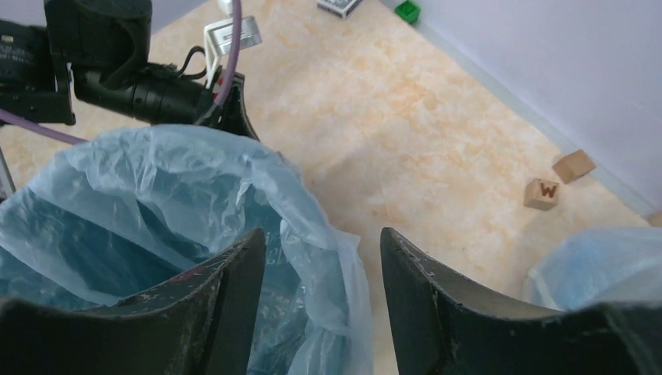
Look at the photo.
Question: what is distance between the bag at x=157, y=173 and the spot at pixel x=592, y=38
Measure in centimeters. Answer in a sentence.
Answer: A string stretched from the bag at x=157, y=173 to the spot at pixel x=592, y=38 would measure 47.5 centimeters.

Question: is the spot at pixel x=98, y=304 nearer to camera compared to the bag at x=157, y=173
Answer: nope

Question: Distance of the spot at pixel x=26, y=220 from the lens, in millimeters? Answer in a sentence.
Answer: Relative to the camera, the spot at pixel x=26, y=220 sits at a depth of 221 millimeters.

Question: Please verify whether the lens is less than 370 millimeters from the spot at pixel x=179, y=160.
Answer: yep

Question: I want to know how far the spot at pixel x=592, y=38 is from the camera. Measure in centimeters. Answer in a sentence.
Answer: From where the picture was taken, the spot at pixel x=592, y=38 is about 38.4 centimeters away.

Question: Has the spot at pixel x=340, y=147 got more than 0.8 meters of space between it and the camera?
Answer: nope

